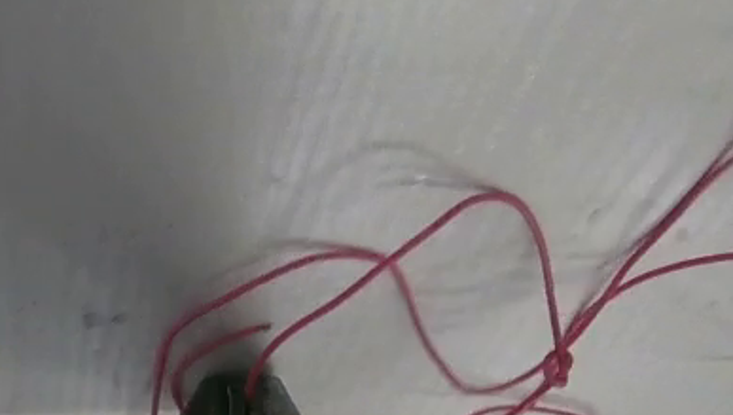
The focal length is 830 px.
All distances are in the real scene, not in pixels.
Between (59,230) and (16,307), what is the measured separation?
0.018 m

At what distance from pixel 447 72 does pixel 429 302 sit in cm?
4.6

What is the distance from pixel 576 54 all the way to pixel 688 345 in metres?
0.087

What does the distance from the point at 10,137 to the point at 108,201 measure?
0.015 metres

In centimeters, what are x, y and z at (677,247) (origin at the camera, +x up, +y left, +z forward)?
(-0.7, -5.0, 14.0)

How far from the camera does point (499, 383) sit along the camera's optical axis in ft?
0.526

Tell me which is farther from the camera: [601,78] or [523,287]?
[523,287]

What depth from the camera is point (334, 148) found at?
0.104 meters

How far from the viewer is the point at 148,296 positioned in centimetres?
11.6

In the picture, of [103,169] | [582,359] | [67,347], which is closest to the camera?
[103,169]

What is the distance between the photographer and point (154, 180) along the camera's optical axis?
0.101m

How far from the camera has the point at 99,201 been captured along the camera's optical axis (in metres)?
0.101

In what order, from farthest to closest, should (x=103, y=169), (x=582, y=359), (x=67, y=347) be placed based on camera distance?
(x=582, y=359)
(x=67, y=347)
(x=103, y=169)

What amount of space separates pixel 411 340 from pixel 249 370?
0.028 meters

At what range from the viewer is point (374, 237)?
119 mm

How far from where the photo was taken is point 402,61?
97 millimetres

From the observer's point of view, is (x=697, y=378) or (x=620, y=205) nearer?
(x=620, y=205)

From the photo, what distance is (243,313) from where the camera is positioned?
12.5cm

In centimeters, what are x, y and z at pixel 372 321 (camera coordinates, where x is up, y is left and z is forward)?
(-1.9, -0.1, 13.4)

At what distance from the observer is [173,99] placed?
0.093 meters

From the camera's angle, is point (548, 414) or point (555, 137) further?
point (548, 414)

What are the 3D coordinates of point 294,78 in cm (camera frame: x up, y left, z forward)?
(1.4, 0.8, 9.5)
